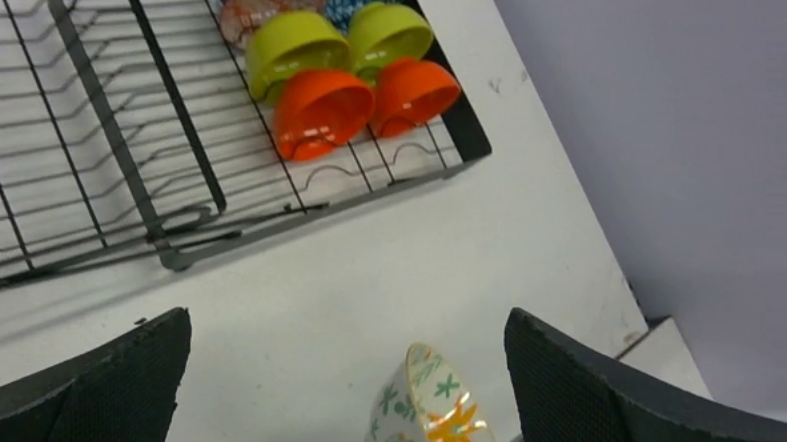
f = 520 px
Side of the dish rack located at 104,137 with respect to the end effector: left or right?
Relative to the end effector, the dish rack located at 104,137 falls on the left.
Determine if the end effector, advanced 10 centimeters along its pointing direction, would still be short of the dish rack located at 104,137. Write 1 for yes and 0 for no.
1
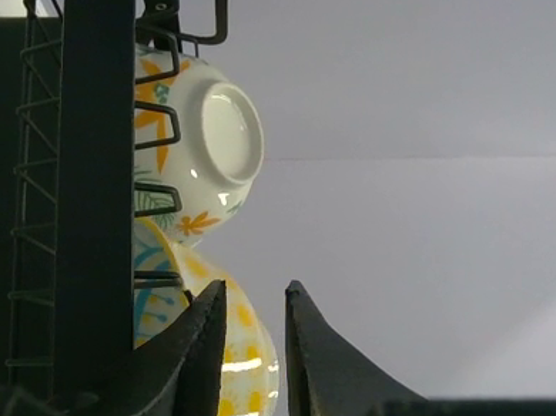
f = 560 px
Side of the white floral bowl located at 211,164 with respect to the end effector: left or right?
Relative to the end effector, the white floral bowl located at 211,164 falls on the left.
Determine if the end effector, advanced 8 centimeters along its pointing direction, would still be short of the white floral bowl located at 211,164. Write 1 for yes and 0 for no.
1
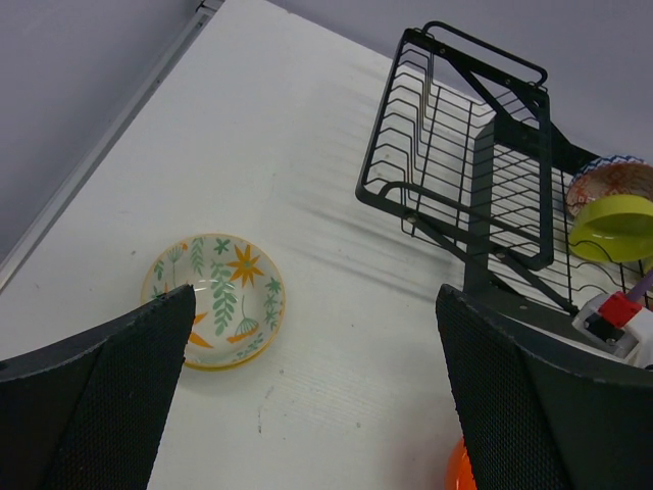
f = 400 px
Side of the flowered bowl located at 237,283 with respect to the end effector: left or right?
Relative to the end effector, the flowered bowl located at 237,283 falls on the left.
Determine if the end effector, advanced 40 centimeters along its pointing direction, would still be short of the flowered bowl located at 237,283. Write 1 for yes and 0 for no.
0
